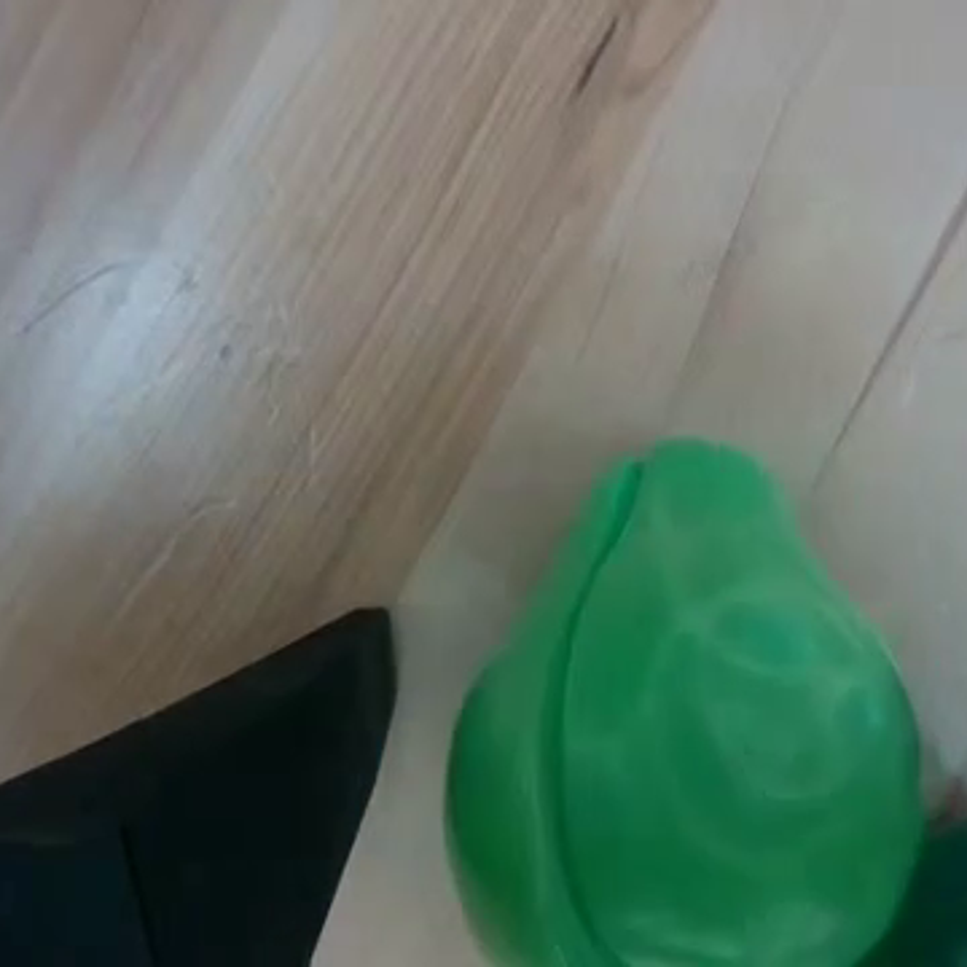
If I wanted my jaws lined up with the light green pear-shaped toy seen at (x=678, y=705), how far would I slide sideways? Tell me briefly.
Approximately 3 mm to the left.
